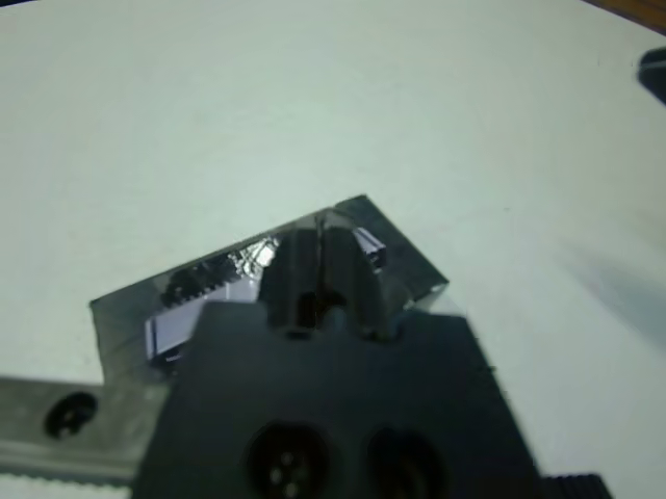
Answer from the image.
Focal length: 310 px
Pixel [642, 351] from the lid at pixel [208, 286], distance? Round it.
Answer: It's about 19 centimeters.
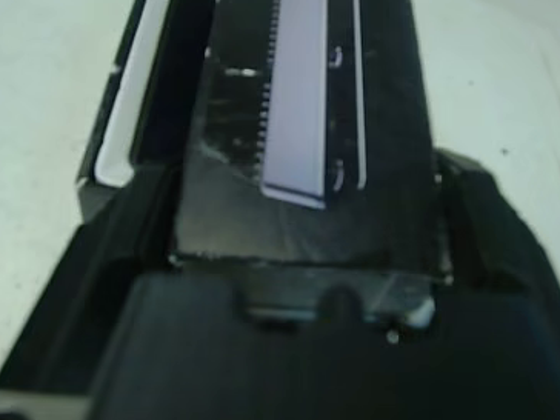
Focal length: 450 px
The box at pixel [123, 91] from pixel [34, 82], distance? Round it.
Answer: It's about 5 centimeters.
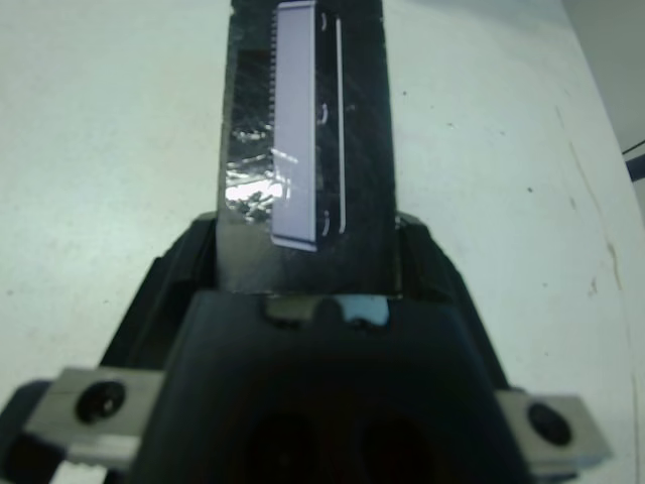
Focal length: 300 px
Pixel [427, 180] from pixel [176, 202], distance? Round it.
Answer: It's about 13 centimeters.
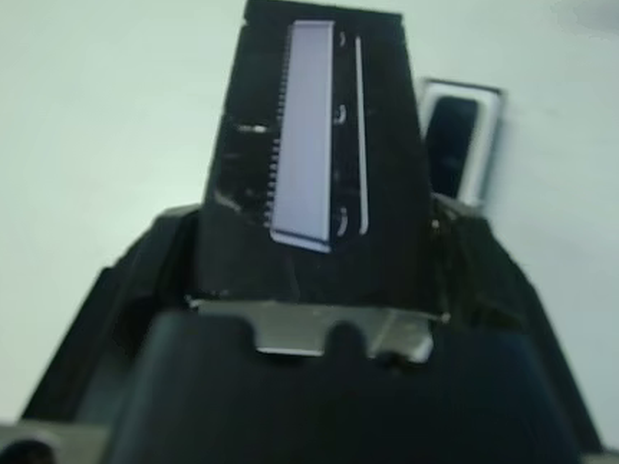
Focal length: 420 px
Pixel [543, 122] from pixel [579, 173], distance? Round it.
Answer: It's about 4 centimeters.
